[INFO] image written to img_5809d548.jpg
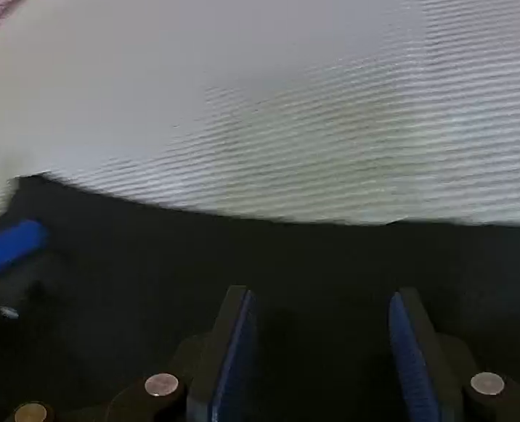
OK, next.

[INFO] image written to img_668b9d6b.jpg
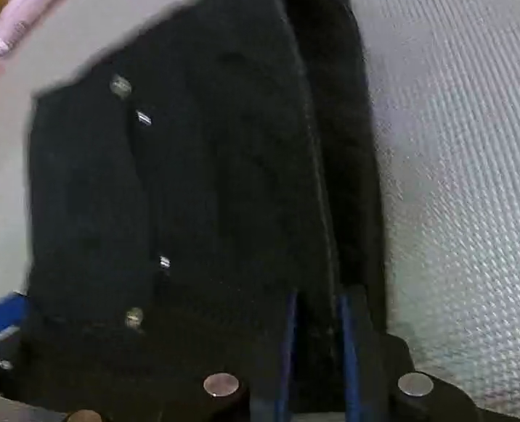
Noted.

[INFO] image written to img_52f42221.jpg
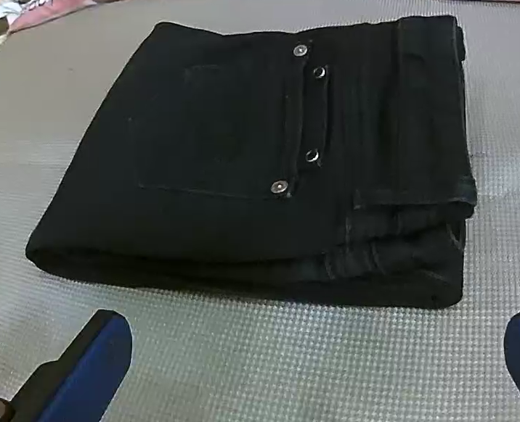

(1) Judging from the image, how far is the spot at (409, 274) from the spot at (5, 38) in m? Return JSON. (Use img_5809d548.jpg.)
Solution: {"answer_m": 0.566}
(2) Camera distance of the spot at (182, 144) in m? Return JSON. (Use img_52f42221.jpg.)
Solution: {"answer_m": 0.279}
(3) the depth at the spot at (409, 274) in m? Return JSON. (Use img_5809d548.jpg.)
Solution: {"answer_m": 0.138}
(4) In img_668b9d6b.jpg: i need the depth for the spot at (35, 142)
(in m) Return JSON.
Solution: {"answer_m": 0.286}
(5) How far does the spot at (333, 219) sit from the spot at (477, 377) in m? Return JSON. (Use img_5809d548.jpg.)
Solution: {"answer_m": 0.094}
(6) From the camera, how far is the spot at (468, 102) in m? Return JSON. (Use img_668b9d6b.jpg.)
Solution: {"answer_m": 0.154}
